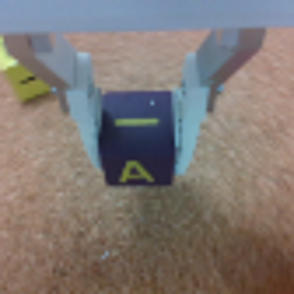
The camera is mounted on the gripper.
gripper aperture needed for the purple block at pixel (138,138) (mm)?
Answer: 34 millimetres, roughly.
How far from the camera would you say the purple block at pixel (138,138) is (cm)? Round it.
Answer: I'd say 17 centimetres.
